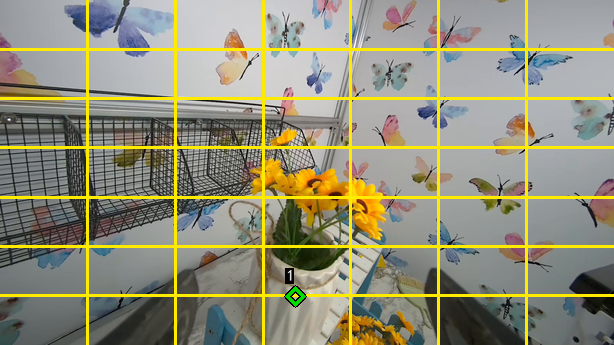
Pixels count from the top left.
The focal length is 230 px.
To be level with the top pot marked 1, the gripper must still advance 65 mm.
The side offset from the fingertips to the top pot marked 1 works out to 11 mm to the left.
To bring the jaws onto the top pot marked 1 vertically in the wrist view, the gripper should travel 116 mm down.
